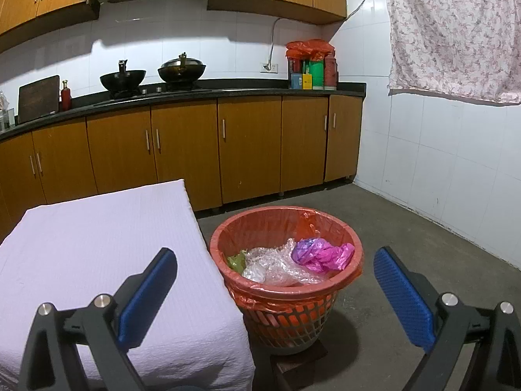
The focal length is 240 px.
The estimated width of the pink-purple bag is 7cm.
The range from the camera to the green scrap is 42cm.
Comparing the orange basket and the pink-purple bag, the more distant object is the pink-purple bag.
